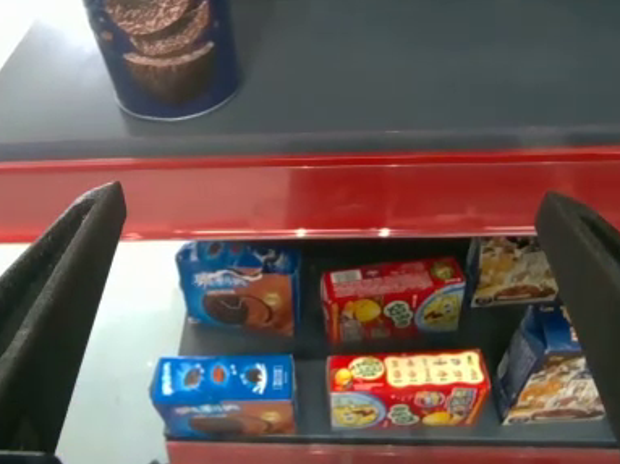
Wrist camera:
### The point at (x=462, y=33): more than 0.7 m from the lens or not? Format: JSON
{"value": false}

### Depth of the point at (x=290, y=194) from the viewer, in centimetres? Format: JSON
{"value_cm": 25}

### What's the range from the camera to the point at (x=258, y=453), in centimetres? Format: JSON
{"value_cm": 51}

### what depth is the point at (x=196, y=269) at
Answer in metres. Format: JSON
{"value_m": 0.54}

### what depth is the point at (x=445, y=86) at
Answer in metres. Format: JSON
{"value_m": 0.26}

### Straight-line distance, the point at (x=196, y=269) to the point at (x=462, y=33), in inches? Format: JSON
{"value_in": 14}

